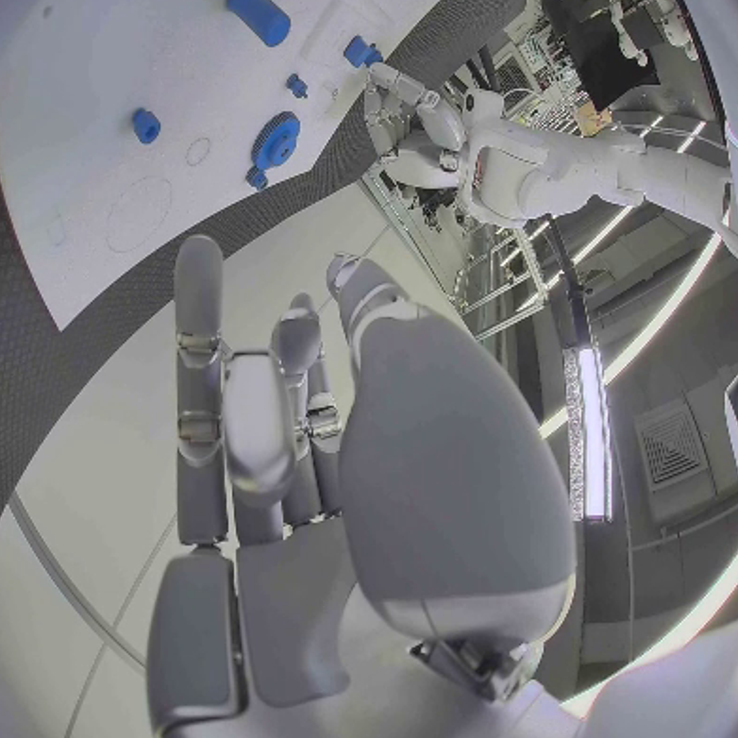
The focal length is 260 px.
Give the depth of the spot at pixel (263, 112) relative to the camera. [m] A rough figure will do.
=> 0.18
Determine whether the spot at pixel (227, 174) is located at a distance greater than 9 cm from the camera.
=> Yes.
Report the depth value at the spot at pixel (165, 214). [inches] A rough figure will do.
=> 7
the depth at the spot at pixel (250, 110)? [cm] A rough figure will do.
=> 16
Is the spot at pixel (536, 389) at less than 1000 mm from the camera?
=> No.
